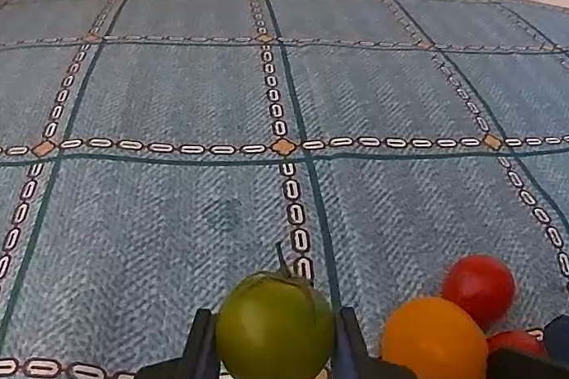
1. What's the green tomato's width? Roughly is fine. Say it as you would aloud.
three centimetres
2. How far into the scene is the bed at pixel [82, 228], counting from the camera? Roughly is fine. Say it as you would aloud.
twenty-one centimetres
